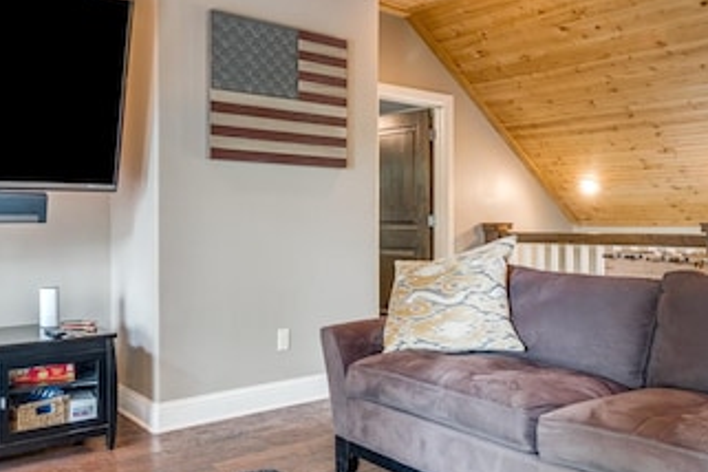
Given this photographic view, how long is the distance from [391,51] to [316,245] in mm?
2105

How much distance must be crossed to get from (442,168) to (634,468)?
157 inches

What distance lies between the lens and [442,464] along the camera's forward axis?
2362 millimetres

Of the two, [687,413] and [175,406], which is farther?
[175,406]

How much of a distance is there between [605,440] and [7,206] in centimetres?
258

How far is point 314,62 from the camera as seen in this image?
393cm

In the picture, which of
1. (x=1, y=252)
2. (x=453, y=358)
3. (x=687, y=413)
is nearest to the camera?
(x=687, y=413)

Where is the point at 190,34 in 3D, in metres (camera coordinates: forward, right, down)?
(3.45, -0.84, -1.03)

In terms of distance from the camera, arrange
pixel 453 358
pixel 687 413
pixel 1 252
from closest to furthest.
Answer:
pixel 687 413, pixel 453 358, pixel 1 252

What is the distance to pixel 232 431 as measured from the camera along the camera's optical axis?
3334 millimetres

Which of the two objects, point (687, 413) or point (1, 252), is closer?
point (687, 413)

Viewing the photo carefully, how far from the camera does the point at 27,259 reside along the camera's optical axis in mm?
3371

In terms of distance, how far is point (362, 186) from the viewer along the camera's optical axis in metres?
4.22

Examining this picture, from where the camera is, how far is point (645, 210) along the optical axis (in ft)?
21.1

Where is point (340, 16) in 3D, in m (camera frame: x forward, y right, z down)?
(4.10, -0.09, -1.30)

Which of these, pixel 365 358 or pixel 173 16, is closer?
pixel 365 358

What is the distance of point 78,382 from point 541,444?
200cm

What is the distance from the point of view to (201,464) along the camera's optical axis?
2866mm

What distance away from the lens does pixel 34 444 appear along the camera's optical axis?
2800mm

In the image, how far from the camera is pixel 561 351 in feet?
8.69

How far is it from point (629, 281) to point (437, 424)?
36.1 inches

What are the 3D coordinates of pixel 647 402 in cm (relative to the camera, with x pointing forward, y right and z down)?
(211, 86, 50)

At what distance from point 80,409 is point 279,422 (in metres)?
1.01
